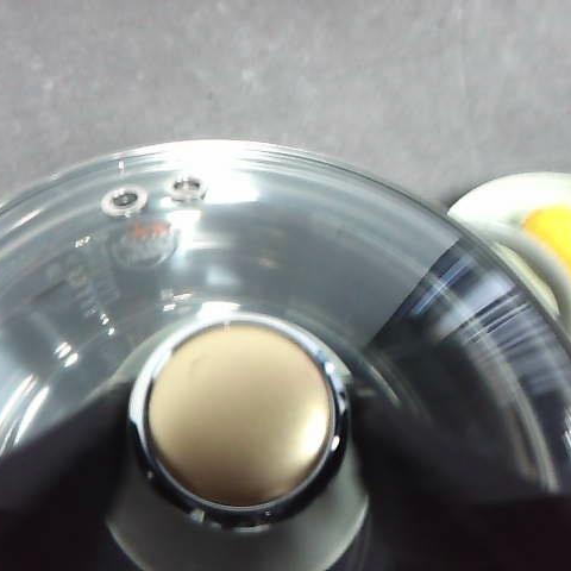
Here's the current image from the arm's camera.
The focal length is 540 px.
> How far should the hand move laterally to line up with the lid at pixel 25,315?
81 mm left
> Am I to the right of the corn, meaning I should slide left?
nope
> In the direction the gripper is pointing, how far off is the lid at pixel 25,315?
~74 mm
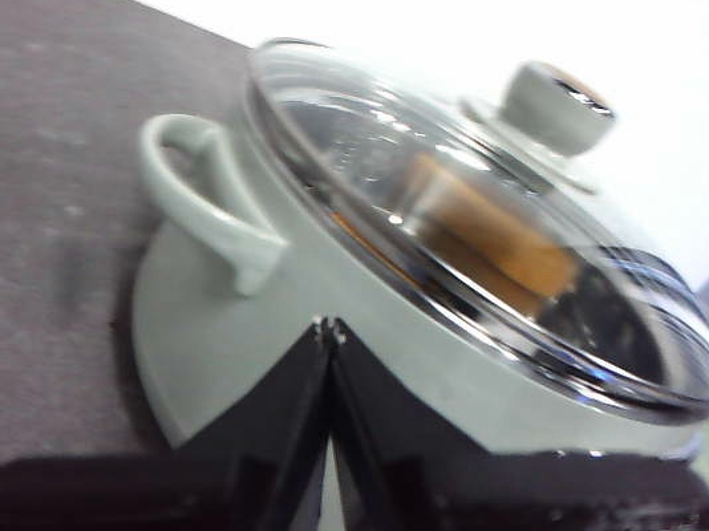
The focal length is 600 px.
> How far should the hand move laterally to line up with the knob?
86 mm right
> In the direction the gripper is pointing, how far off is the knob?
~122 mm
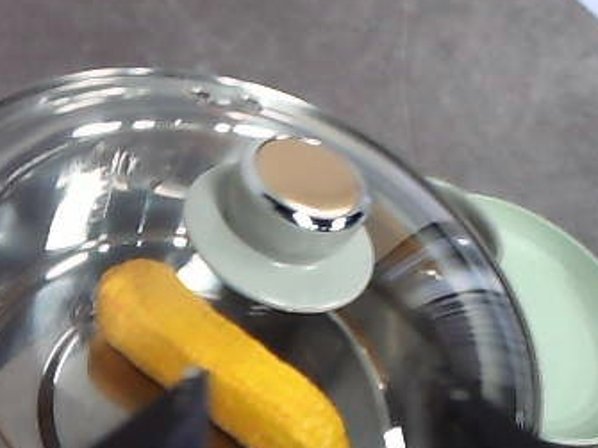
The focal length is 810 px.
> How far should the hand move laterally to line up with the lid?
107 mm left
> In the direction the gripper is pointing, how far off is the corn at pixel 150,316?
~157 mm
